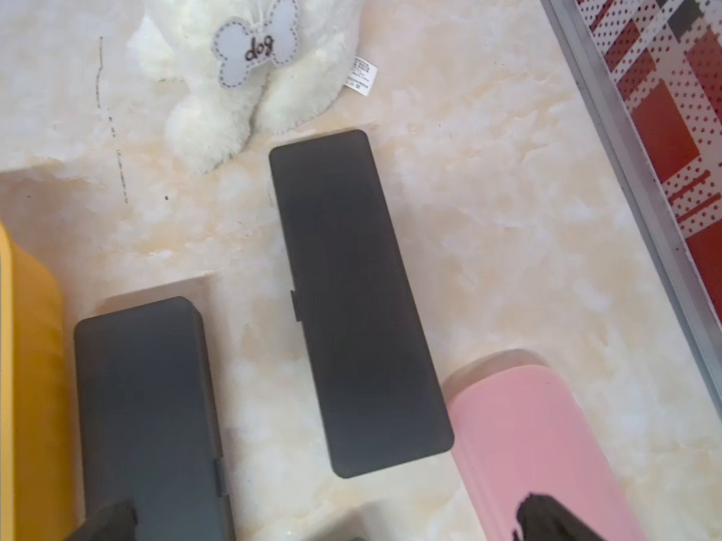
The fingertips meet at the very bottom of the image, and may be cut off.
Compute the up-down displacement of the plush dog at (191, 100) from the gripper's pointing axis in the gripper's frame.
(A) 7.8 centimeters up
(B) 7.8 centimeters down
A
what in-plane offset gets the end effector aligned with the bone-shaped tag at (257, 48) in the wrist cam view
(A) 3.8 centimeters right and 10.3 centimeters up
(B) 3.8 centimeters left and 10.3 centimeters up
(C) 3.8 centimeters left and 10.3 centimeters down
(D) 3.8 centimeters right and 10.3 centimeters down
B
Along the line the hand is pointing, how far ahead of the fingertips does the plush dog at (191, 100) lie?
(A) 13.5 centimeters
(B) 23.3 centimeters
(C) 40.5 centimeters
B
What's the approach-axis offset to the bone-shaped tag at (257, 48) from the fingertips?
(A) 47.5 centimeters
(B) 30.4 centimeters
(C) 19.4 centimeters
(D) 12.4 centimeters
C
